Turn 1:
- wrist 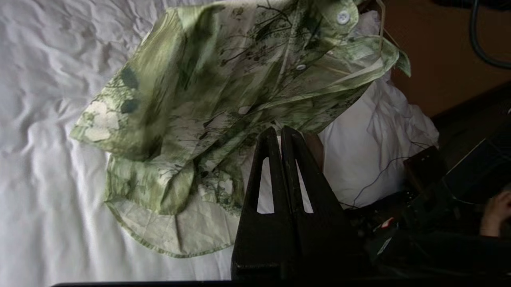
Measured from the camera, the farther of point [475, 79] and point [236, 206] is point [475, 79].
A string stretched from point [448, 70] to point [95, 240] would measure 2972 millimetres.
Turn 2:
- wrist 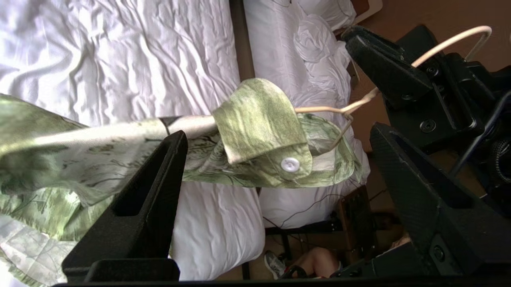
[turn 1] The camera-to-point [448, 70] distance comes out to 2389 millimetres.
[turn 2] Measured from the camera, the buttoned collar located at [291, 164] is 171 millimetres away.
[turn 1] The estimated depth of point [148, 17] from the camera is 857 millimetres.
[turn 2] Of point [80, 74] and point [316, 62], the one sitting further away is point [316, 62].
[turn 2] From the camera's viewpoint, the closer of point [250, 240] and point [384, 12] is point [250, 240].
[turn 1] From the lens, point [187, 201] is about 629 millimetres away.
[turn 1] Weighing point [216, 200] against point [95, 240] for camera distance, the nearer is point [95, 240].
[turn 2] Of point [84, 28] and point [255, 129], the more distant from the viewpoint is point [84, 28].
